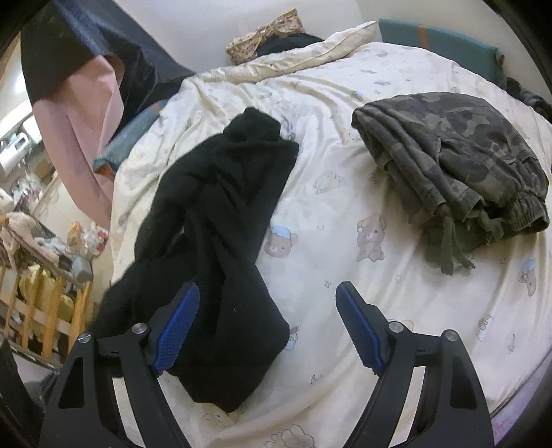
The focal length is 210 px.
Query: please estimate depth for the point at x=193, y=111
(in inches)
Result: 28.8 in
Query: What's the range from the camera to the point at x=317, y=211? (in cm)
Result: 31.9 cm
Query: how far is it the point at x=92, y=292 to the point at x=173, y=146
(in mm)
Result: 1592 mm
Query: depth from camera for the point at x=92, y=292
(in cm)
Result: 130.6 cm
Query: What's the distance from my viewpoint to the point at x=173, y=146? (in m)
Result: 0.625 m
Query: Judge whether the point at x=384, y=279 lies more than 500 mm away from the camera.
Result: no
